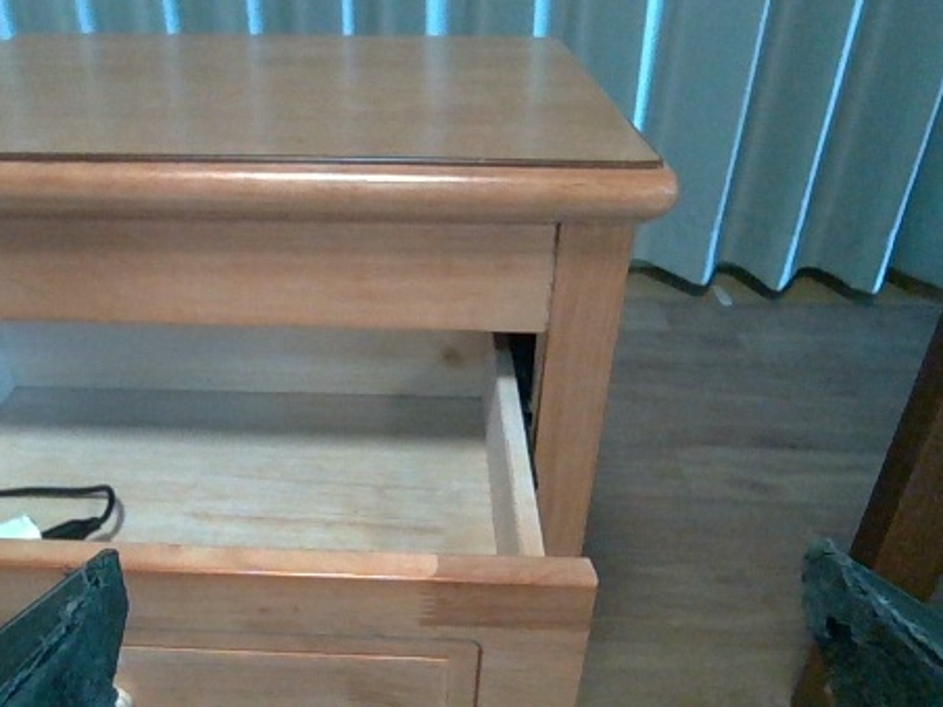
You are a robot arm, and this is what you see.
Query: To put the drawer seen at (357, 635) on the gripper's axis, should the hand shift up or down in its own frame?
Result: down
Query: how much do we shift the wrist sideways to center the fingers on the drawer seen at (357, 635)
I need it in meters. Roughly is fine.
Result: 0.02 meters to the left
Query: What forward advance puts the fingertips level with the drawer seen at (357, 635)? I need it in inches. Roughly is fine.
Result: 6 inches
